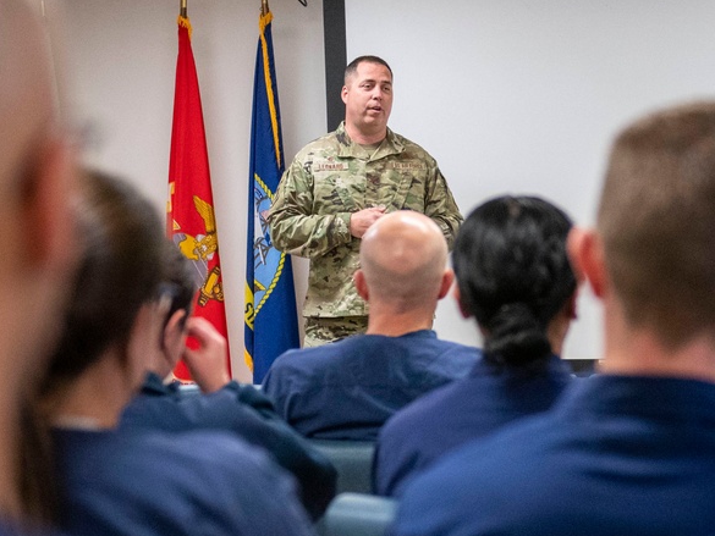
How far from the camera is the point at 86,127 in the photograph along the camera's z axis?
2.18 feet

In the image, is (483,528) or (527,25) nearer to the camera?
(483,528)

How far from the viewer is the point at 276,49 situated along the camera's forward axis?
267 inches

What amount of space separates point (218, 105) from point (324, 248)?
1.92 metres

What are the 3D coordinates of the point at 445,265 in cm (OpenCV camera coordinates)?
(20, -1, 300)

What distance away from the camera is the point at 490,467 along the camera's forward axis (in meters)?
1.38

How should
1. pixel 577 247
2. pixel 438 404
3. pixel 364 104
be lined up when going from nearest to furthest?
1. pixel 577 247
2. pixel 438 404
3. pixel 364 104

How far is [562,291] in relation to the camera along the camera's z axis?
7.64ft

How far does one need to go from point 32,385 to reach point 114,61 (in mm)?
5889

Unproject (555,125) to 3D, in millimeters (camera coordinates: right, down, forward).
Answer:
(957, -692, 6323)

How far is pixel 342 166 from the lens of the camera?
18.1 feet

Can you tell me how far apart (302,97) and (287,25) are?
0.38 m

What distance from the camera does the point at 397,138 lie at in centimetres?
560

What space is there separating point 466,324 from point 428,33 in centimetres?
144

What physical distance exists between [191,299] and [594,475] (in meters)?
1.13

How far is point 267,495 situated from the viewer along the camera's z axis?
1.45 metres

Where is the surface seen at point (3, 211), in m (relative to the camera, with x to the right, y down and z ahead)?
(-0.15, -0.02, 0.53)

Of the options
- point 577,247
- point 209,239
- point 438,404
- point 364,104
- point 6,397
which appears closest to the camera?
point 6,397

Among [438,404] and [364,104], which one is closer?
[438,404]

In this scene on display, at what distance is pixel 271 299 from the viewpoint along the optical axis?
6.56 meters

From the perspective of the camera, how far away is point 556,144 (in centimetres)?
634

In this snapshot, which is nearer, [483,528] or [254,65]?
[483,528]

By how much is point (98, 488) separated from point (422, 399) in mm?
887
